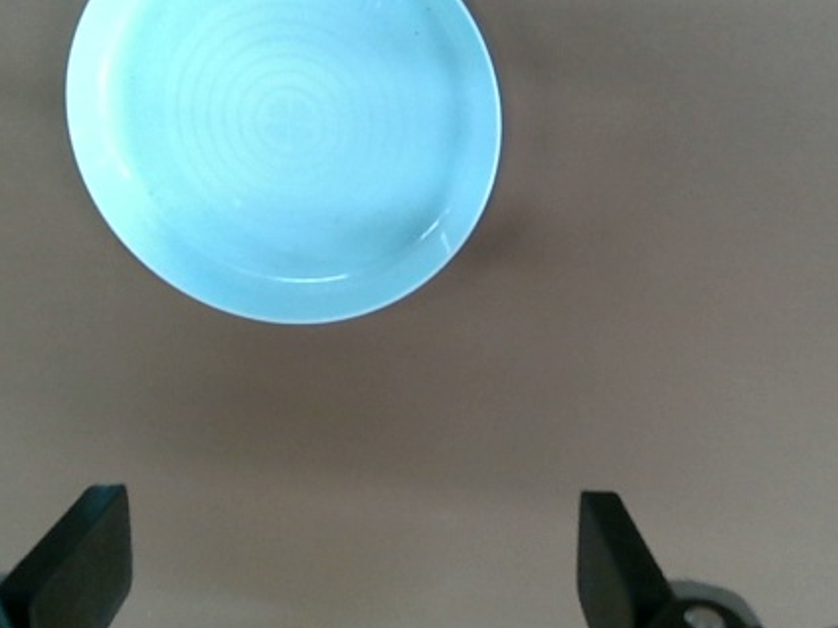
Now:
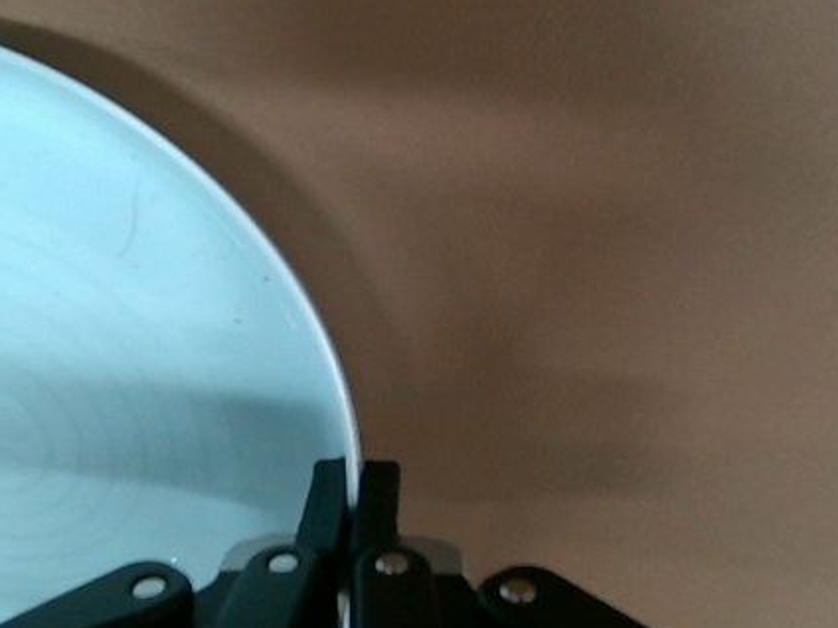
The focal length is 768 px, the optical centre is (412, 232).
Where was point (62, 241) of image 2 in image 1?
[349, 25]
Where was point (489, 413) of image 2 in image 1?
[538, 108]
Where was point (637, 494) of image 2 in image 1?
[609, 149]
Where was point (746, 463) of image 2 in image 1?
[659, 128]
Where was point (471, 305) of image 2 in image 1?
[529, 50]
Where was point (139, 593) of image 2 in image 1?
on the gripper
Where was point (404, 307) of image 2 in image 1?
[499, 53]
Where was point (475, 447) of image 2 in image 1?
[532, 127]
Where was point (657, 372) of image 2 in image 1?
[614, 80]
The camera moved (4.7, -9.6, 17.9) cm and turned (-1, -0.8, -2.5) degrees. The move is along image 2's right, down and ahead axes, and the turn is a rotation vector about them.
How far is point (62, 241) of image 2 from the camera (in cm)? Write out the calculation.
In image 1: (349, 25)
Lens distortion: small
With the camera's turn undone = (349, 25) rotated by (1, 0.8, 2.5) degrees = (369, 8)
Disparity in x = 369 - 62 = 307 px
Pixels from centre = 369 - 412 = -43 px
Depth = (focal length · move right - pixels from centre · move ahead) / disparity = (768 · 4.7 - (-43) · 17.9) / 307 = (3609.6 - (-769.7)) / 307 = 4379.3 / 307 = 14.3 cm
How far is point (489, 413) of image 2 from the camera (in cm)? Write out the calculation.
In image 1: (538, 108)
Lens distortion: small
With the camera's turn undone = (538, 108) rotated by (1, 0.8, 2.5) degrees = (555, 100)
Disparity in y = 100 - 413 = -313 px
Pixels from centre = 100 - 232 = -132 px
Depth = (focal length · move down - pixels from centre · move ahead) / disparity = (768 · (-9.6) - (-132) · 17.9) / (-313) = (-7372.8 - (-2362.8)) / (-313) = -5010 / (-313) = 16.0 cm
